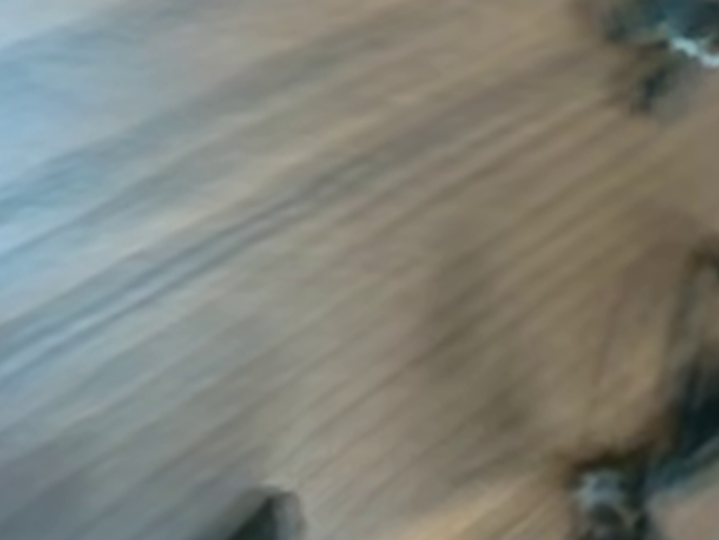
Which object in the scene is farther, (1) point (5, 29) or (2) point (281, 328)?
(2) point (281, 328)

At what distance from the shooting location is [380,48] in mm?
163

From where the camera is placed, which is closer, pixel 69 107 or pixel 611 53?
pixel 69 107

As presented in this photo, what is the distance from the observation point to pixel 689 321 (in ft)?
0.80

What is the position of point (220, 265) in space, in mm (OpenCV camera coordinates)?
(-25, -1, 143)

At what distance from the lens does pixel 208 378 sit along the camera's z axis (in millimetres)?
143

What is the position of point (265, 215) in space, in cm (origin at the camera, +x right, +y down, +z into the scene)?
(-1.7, -1.0, 14.8)

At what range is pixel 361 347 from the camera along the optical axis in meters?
0.16

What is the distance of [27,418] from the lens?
125 millimetres

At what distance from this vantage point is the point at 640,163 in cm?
22.3

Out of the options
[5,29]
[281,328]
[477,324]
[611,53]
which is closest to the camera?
[5,29]

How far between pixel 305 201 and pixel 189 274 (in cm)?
2.8

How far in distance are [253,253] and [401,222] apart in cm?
3.7

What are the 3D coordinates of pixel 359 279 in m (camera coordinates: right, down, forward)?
(0.000, 0.002, 0.162)

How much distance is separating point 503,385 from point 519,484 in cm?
2.7

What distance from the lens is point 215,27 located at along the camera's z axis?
0.14m

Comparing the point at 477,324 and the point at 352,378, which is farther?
the point at 477,324

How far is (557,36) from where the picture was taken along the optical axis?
19.8cm

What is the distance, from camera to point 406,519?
17.2 centimetres

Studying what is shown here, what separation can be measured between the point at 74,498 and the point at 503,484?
10.4cm

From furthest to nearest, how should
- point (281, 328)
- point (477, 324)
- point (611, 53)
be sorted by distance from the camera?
point (611, 53) > point (477, 324) > point (281, 328)
